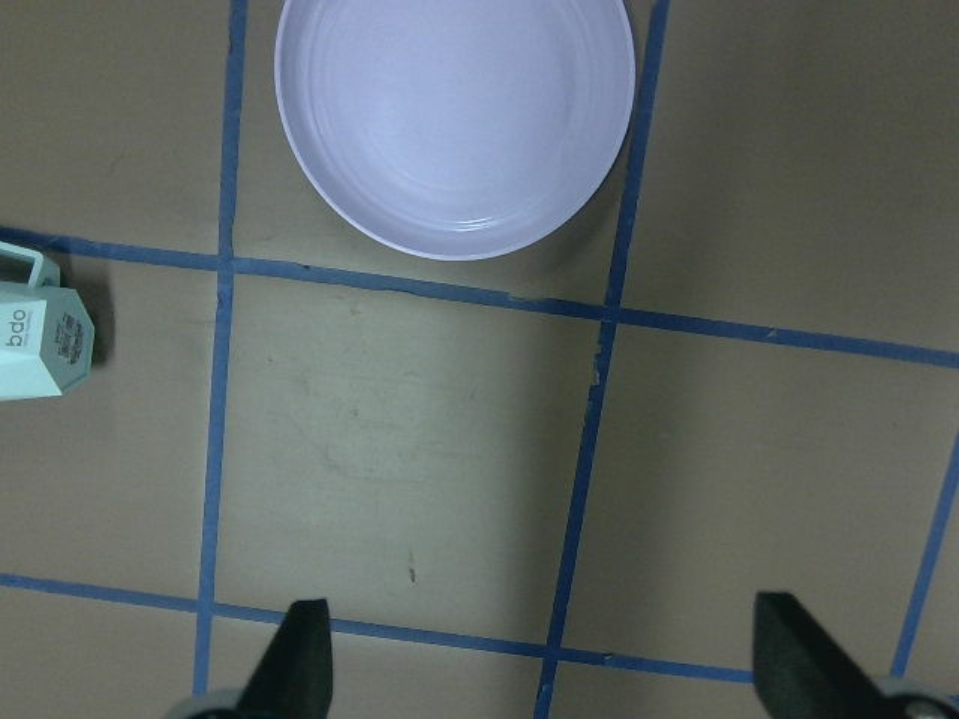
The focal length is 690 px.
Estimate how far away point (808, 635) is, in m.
0.125
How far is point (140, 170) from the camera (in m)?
0.424
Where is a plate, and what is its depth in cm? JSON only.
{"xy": [457, 126], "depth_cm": 41.1}
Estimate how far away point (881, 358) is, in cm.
44.2
